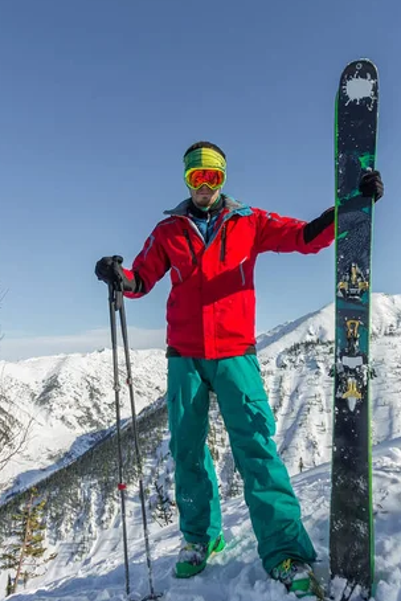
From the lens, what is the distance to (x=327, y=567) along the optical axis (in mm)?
2884

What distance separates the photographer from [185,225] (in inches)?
143

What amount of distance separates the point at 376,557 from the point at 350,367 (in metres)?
1.27

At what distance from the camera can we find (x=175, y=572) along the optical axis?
3.33 meters

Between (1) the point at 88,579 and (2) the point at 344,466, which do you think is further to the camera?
(1) the point at 88,579

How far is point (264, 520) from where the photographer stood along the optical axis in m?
2.95

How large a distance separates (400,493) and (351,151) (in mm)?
2807

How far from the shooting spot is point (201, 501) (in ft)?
11.4

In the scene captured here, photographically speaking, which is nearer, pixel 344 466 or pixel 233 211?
pixel 344 466

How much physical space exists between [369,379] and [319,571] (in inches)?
54.3

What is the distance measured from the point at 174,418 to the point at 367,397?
1.51m

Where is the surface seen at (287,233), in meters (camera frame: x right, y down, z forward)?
(0.74, -0.56, 3.57)

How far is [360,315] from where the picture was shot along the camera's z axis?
119 inches

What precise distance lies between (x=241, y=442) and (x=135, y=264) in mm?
1795

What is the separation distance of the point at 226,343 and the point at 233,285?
0.48m

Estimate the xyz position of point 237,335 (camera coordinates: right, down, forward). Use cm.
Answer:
(30, 28, 338)

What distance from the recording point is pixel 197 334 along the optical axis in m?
3.40

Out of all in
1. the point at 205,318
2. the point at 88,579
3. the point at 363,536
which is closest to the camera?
the point at 363,536

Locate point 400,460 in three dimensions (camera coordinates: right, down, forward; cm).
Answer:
(235, 187, 483)

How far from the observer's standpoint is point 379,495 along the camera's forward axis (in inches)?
137

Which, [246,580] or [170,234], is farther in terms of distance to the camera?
[170,234]

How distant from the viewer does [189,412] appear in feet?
11.1

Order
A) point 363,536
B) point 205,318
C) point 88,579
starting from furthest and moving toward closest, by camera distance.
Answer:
point 88,579 > point 205,318 > point 363,536
